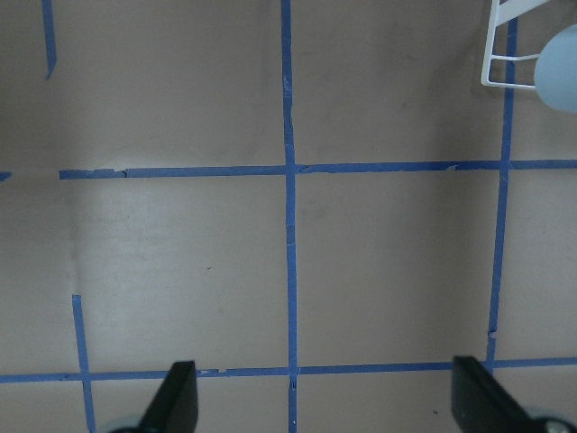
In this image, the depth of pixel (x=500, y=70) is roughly 45 cm.
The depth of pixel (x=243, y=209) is 47 cm.
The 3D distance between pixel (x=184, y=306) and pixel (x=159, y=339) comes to 5 cm.
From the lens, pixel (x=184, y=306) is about 48 cm away.
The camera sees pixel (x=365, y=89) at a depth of 45 cm.
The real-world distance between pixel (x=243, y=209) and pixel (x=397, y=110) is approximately 20 cm.
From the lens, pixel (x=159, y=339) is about 49 cm away.
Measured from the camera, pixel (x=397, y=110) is 45 cm away.
